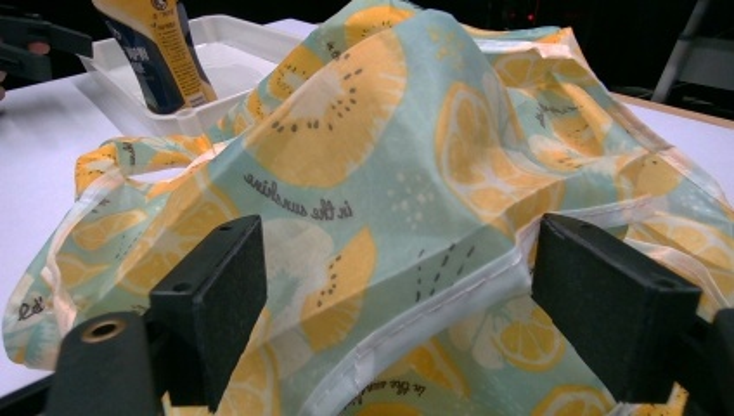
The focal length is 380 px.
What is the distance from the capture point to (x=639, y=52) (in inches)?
65.12

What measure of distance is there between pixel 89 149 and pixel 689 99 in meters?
2.19

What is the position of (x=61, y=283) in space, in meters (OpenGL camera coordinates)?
(-0.101, -0.025, -0.124)

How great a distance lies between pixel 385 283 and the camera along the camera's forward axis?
0.08 m

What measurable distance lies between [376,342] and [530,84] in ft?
0.49

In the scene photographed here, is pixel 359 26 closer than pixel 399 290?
No

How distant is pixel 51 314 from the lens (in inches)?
4.89

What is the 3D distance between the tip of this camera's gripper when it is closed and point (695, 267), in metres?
0.12

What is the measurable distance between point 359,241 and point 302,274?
0.63 inches

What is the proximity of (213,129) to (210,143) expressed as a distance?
14 millimetres

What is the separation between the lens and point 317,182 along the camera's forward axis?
99mm

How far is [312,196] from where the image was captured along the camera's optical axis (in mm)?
100

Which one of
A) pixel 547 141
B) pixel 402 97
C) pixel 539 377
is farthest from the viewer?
pixel 547 141

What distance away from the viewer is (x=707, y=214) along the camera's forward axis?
0.16 m

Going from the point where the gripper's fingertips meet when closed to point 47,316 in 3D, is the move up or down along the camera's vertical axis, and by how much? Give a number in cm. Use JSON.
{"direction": "down", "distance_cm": 3.0}

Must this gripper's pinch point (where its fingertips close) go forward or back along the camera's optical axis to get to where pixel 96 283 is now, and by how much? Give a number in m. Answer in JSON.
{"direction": "forward", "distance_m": 0.030}

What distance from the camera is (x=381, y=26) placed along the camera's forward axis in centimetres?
19.0

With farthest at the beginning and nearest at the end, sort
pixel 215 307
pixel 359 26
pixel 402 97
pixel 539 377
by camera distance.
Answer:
1. pixel 359 26
2. pixel 539 377
3. pixel 402 97
4. pixel 215 307

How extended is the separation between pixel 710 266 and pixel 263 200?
166mm

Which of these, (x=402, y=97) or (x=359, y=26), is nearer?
(x=402, y=97)

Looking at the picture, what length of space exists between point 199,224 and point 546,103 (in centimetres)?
15.2

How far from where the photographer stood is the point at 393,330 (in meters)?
0.08

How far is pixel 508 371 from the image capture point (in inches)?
4.79

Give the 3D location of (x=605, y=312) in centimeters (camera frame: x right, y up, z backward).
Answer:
(4.5, -2.0, -7.1)

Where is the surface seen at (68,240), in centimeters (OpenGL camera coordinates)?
(-11.1, -1.2, -13.9)

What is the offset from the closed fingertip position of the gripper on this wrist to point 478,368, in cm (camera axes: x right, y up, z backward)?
(2.8, -4.6, -1.0)
